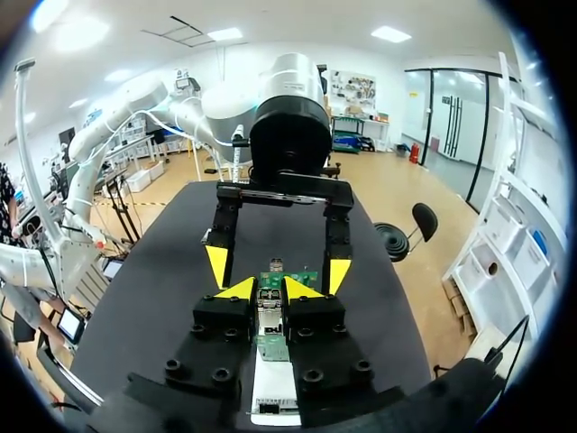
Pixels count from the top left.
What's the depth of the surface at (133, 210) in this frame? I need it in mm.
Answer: Roughly 2041 mm.
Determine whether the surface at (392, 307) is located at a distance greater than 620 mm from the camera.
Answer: No
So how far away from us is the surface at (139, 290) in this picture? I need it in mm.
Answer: The depth is 313 mm.
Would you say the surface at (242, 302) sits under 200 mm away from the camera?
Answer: Yes
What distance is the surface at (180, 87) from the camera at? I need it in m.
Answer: That's 3.167 m.
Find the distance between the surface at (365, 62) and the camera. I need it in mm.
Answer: Approximately 2847 mm.
